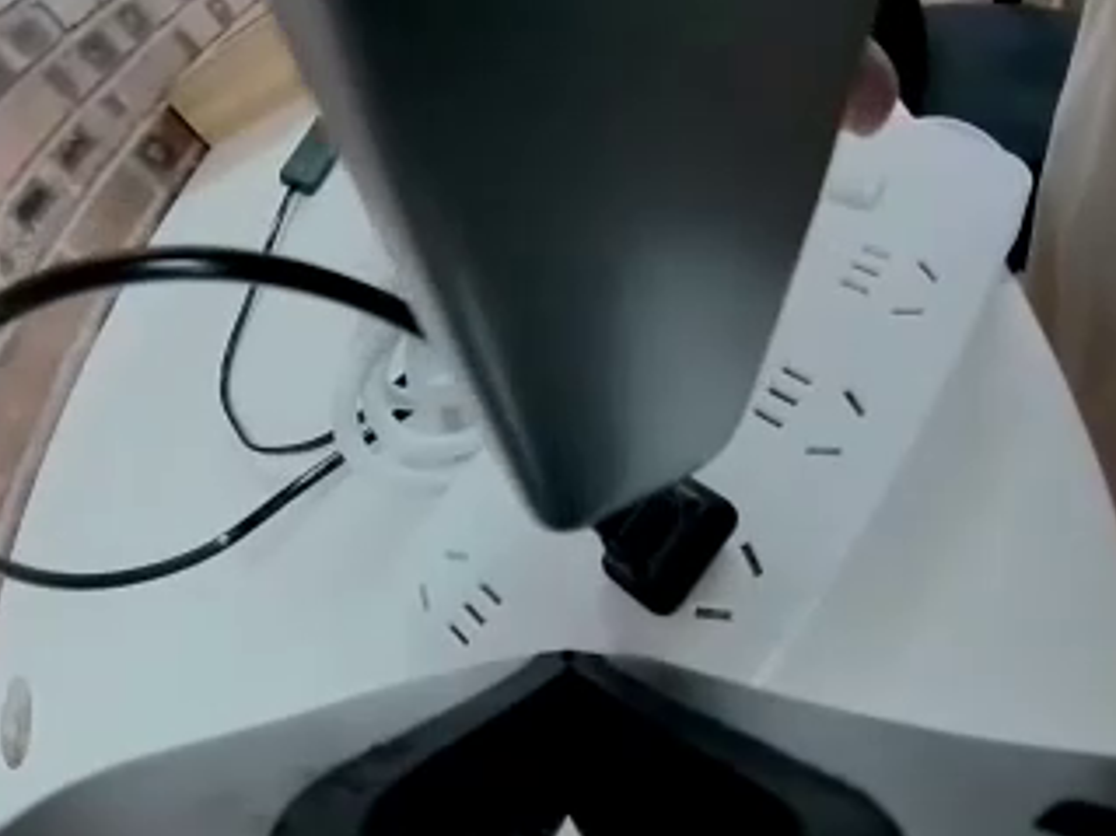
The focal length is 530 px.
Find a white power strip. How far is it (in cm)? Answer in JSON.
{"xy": [883, 316], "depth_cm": 11.5}
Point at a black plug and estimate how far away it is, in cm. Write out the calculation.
Location: (669, 543)
Endpoints: (623, 587), (700, 484)
Size in the image = sqrt((700 - 623)^2 + (587 - 484)^2) = 129 px
True size ≈ 2.6 cm
Distance from the camera = focal length * true size / size in the image = 530 * 2.6 / 129 = 10.7 cm
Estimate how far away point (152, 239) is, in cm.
43.3
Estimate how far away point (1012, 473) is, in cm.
11.7
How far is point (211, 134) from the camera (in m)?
0.493
